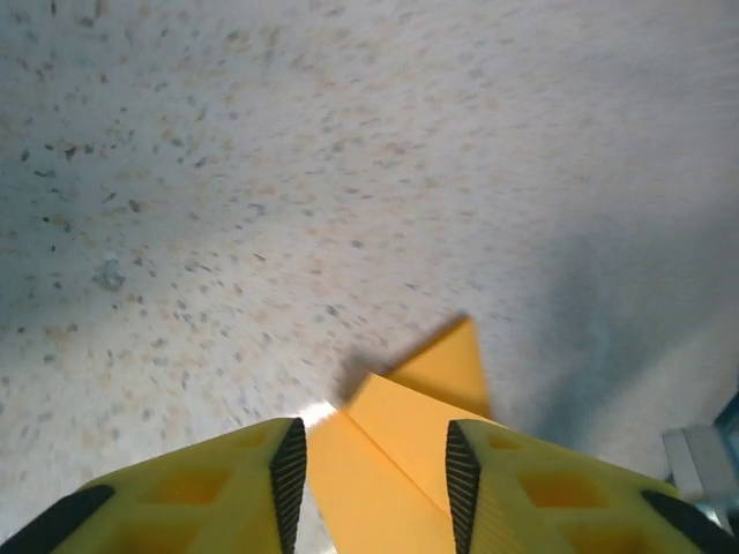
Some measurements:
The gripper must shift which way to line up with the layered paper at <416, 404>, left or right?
right

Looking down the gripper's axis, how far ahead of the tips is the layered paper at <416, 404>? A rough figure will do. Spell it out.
eight centimetres

